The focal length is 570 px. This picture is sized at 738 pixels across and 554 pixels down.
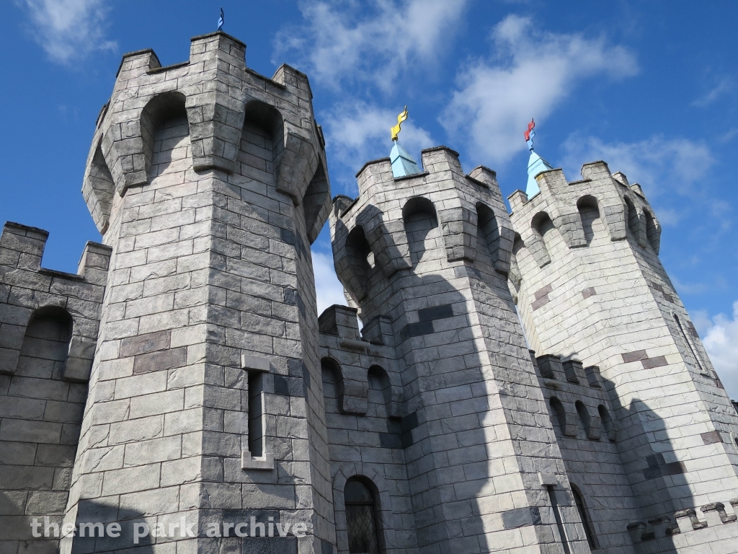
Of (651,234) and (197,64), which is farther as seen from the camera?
(651,234)

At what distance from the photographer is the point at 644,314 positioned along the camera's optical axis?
53.6 ft

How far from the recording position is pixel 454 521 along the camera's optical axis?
32.5 feet

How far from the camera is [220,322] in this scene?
7.89m

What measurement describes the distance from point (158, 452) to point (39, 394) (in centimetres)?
238

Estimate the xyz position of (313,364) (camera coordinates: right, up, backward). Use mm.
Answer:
(-932, -1462, -9586)

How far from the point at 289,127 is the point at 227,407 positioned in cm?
538

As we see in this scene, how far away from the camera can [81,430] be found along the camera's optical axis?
756cm

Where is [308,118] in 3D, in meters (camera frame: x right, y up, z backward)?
(-1.15, 3.02, -10.97)

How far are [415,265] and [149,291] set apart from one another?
247 inches

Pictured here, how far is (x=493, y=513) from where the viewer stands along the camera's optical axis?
9.77m

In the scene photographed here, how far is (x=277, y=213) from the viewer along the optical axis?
9742 millimetres

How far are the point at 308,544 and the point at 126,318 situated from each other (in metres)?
3.86

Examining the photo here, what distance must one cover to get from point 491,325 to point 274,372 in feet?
18.2

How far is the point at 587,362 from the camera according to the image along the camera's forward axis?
55.1 ft

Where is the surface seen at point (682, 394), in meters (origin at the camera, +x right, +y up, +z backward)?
(8.21, -3.06, -15.02)

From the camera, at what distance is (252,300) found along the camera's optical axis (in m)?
8.46

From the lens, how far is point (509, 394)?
36.2ft

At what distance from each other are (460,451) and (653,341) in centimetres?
835

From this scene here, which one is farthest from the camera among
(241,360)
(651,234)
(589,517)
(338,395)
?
(651,234)

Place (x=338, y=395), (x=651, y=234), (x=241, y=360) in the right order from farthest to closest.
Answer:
(x=651, y=234), (x=338, y=395), (x=241, y=360)

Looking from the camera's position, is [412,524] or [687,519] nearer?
[412,524]

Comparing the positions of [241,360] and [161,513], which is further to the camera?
[241,360]
